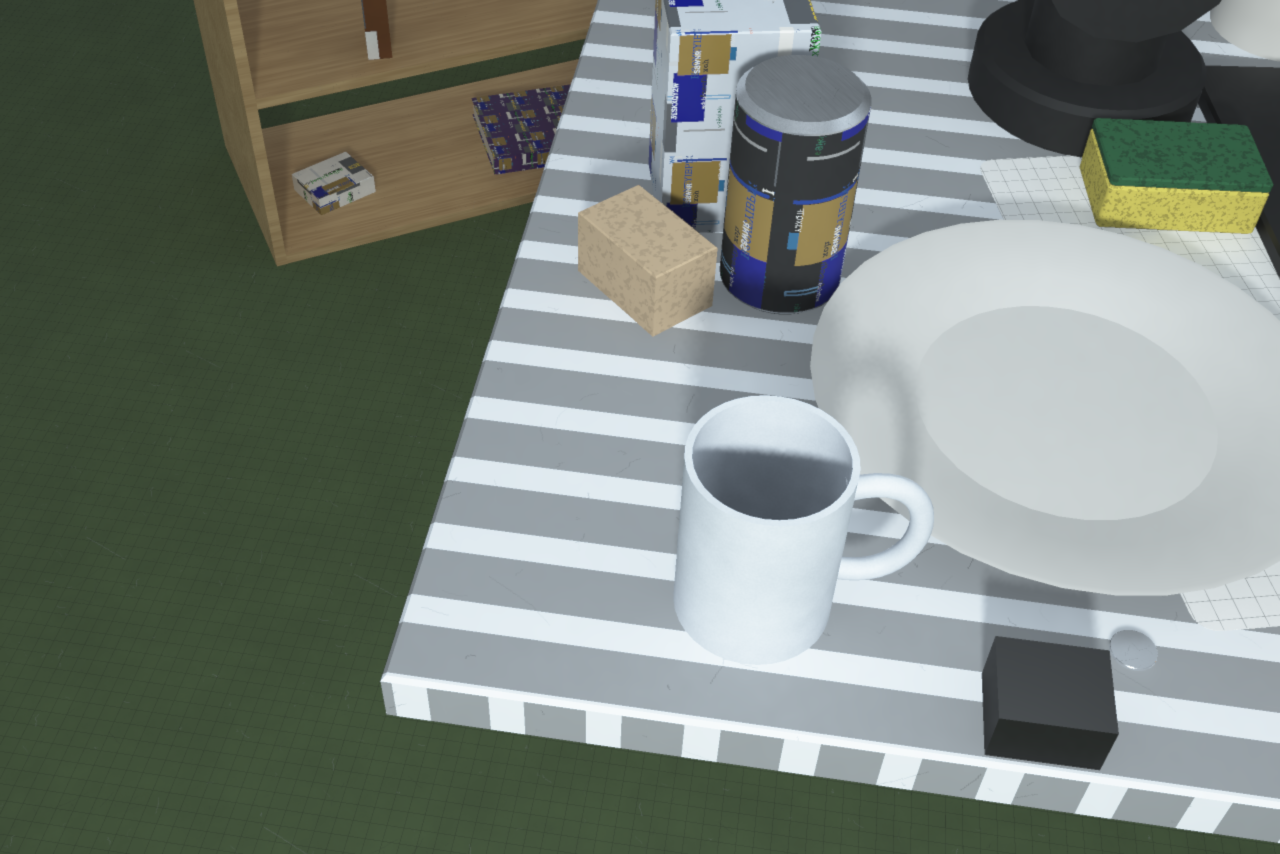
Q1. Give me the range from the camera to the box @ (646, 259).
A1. The box @ (646, 259) sits 724 millimeters from the camera.

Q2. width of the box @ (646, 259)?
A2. The true width of the box @ (646, 259) is 56 millimeters.

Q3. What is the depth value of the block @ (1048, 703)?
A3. The z-distance from the camera to the block @ (1048, 703) is 565 millimeters.

